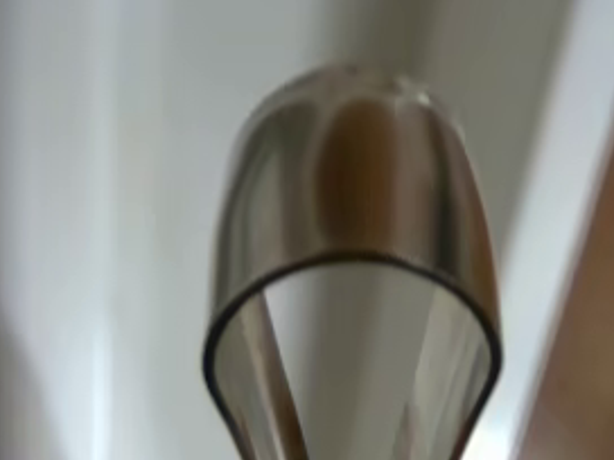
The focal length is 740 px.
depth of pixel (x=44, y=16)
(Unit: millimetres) 165 millimetres
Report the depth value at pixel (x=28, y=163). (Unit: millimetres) 171 millimetres
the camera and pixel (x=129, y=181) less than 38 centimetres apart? yes
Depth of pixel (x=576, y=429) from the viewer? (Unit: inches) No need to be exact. 10 inches
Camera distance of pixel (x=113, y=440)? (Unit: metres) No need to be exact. 0.21 metres
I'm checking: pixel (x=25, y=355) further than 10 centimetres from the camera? yes
